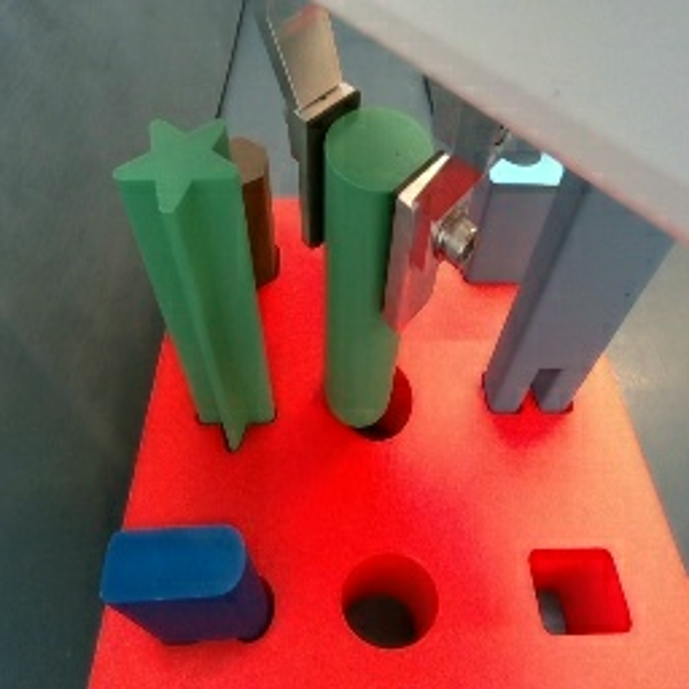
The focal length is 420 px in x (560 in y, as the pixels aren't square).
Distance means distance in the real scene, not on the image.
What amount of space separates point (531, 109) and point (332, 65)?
0.285 feet

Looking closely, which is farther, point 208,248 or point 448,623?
point 448,623

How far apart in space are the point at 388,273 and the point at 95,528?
0.174 metres

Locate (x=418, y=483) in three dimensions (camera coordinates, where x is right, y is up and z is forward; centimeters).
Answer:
(3.6, -4.5, 18.4)

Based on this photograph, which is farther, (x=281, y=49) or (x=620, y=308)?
(x=620, y=308)

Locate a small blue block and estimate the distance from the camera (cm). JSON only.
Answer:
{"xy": [178, 582], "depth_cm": 11.6}

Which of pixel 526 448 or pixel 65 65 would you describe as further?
pixel 65 65

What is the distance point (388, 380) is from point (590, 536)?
0.097 m

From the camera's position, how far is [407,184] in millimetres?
119

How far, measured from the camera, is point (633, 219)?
133 millimetres

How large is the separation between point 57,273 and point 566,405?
0.880 feet

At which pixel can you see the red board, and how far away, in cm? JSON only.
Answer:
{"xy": [297, 512], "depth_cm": 17.8}

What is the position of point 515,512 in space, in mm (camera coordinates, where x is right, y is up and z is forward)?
(76, -53, 179)

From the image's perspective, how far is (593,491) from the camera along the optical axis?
0.184 meters

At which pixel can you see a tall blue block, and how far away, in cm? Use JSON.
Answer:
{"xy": [574, 297], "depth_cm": 15.5}

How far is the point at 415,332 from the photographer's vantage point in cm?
22.4

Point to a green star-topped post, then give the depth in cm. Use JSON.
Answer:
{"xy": [195, 270], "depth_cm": 12.8}

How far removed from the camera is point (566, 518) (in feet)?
0.585

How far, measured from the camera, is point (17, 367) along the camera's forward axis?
19.9 cm

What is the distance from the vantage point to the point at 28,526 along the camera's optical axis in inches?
7.23

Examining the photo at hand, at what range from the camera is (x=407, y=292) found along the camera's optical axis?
13.4cm
